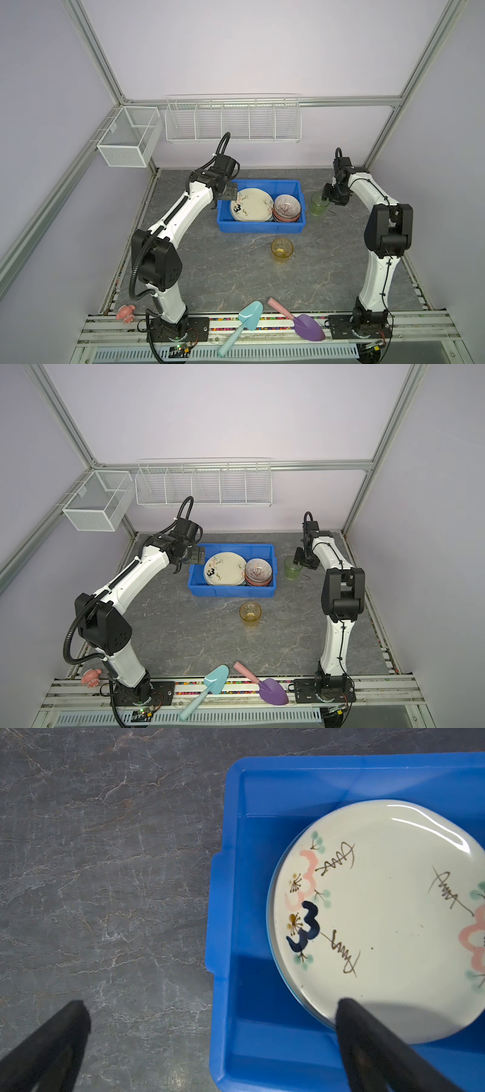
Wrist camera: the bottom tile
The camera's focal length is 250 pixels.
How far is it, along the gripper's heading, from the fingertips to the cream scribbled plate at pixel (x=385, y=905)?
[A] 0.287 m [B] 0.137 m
B

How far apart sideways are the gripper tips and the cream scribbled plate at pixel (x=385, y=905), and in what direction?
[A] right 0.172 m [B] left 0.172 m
A

